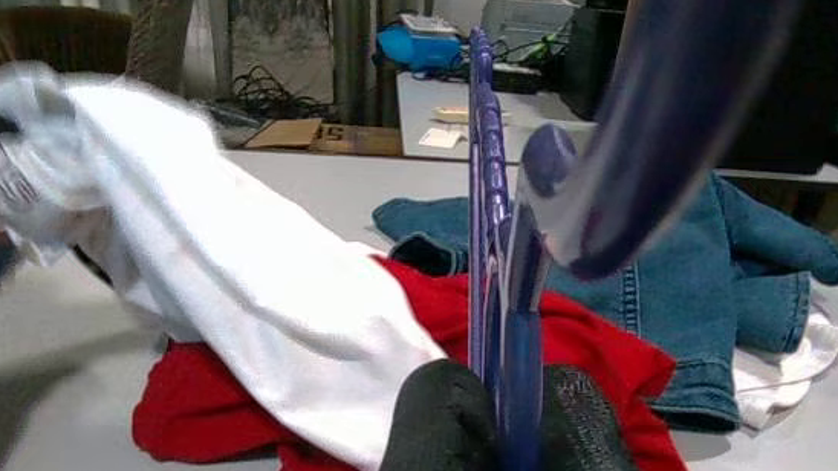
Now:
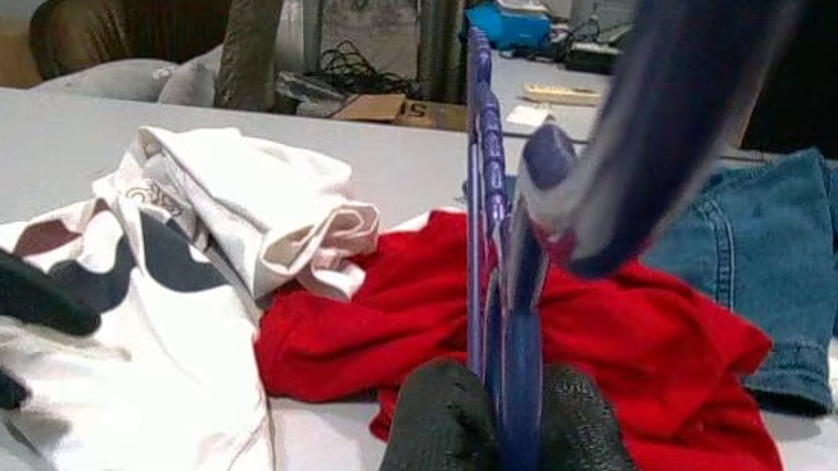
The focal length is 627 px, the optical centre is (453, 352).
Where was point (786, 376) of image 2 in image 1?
[693, 395]
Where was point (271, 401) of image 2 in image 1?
[157, 466]
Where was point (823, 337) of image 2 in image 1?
[726, 351]
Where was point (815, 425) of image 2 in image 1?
[725, 441]
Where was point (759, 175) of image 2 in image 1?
hidden
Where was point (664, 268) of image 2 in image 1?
[568, 296]
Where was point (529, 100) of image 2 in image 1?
[442, 121]
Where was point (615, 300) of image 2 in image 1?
hidden
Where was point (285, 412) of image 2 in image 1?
out of view
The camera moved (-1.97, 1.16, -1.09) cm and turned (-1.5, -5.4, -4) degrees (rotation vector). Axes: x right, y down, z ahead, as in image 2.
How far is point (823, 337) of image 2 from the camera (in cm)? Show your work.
Match in image 1: (726, 351)
Lens distortion: small
With the camera's turn undone = (726, 351) rotated by (1.5, 5.4, 4) degrees = (799, 356)
Disparity in x = 799 - 823 = -24 px
Pixels from centre = 799 - 453 = 346 px
Depth = (focal length * move right - pixels from centre * move ahead) / disparity = (627 * (-1.97) - 346 * (-1.09)) / (-24) = (-1235.19 - (-377.14)) / (-24) = -858.05 / (-24) = 35.8 cm
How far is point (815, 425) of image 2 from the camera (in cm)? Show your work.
Match in image 1: (725, 441)
Lens distortion: small
With the camera's turn undone = (725, 441) rotated by (1.5, 5.4, 4) degrees = (790, 450)
Disparity in x = 790 - 815 = -25 px
Pixels from centre = 790 - 453 = 337 px
Depth = (focal length * move right - pixels from centre * move ahead) / disparity = (627 * (-1.97) - 337 * (-1.09)) / (-25) = (-1235.19 - (-367.33)) / (-25) = -867.86 / (-25) = 34.7 cm
